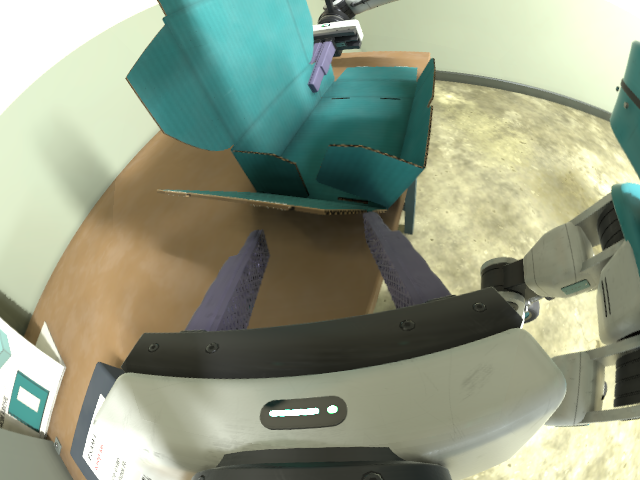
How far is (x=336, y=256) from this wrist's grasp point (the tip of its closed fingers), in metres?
0.06

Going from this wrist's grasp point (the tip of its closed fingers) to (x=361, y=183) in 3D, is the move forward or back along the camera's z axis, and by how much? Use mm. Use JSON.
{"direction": "forward", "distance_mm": 40}

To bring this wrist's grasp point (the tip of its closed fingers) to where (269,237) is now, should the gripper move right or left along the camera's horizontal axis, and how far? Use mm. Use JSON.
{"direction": "left", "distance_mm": 53}

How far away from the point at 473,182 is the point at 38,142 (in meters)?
1.74

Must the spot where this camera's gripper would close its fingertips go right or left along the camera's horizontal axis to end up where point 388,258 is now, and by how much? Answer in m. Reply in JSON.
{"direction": "right", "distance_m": 0.039}

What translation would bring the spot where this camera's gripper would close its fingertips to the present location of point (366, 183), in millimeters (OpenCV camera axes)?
(48, -50, 38)

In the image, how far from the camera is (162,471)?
0.04m

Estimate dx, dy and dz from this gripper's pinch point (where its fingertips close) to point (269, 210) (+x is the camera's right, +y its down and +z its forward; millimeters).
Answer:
(-58, -32, 111)

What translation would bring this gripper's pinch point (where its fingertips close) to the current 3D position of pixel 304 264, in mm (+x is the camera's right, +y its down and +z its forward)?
(-12, 28, 55)

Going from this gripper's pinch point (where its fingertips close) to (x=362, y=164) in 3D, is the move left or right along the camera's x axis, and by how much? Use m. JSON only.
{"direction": "right", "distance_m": 0.041}

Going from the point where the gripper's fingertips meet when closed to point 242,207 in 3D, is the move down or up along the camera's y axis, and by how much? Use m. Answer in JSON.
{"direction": "up", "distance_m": 0.039}

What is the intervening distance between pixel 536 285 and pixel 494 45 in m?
2.26

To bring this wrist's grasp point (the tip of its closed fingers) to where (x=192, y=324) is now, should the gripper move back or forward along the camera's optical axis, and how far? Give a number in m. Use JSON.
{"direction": "back", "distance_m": 0.108}

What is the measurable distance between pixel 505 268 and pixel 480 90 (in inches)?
83.10

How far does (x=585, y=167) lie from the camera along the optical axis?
3.523 feet

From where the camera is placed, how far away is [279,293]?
251 mm

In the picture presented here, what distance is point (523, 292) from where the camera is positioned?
0.47 m

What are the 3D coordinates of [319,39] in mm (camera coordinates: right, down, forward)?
(-1, -390, 412)

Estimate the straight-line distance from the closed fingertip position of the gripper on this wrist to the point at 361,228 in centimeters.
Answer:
7.9

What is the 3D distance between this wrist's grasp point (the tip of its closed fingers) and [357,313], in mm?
78
